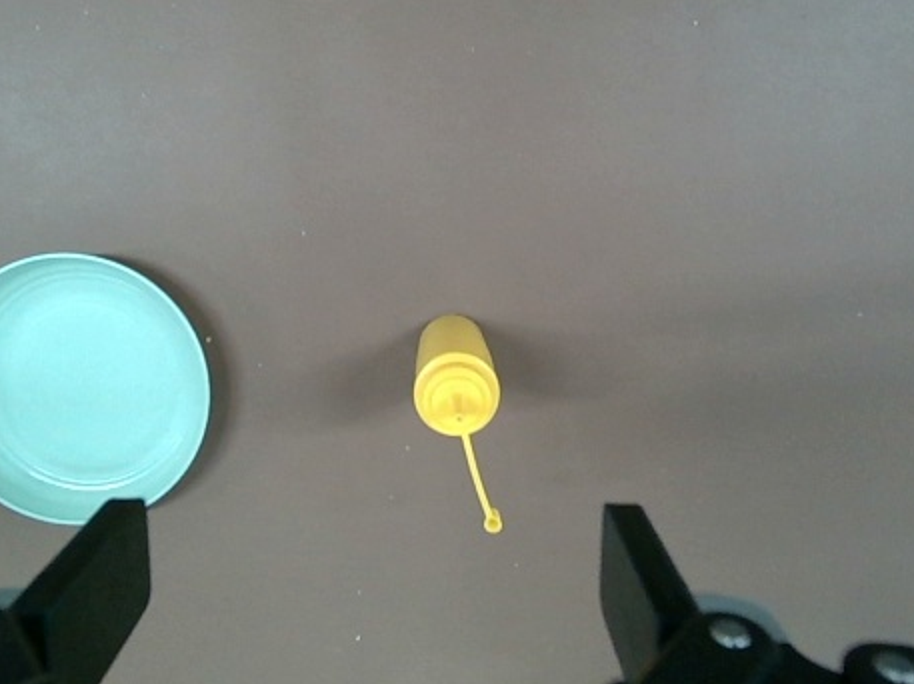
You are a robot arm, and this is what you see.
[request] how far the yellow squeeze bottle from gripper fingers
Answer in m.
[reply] 0.257 metres
